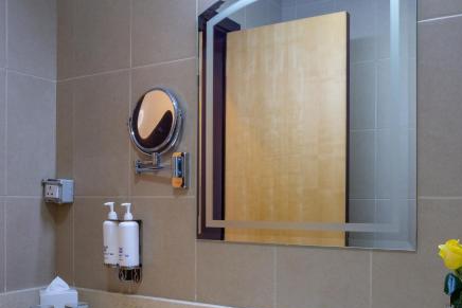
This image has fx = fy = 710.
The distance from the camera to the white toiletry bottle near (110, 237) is 2.01 metres.
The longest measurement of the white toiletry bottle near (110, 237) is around 0.18 metres.
